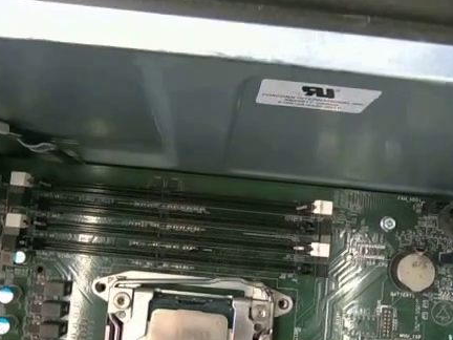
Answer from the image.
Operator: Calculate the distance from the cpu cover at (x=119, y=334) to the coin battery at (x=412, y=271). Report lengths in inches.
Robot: 6.0 in.
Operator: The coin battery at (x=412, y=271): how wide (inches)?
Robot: 0.9 in.
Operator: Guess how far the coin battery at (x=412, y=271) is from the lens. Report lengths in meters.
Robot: 0.211 m.
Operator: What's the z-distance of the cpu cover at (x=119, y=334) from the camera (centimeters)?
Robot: 20.6 cm.
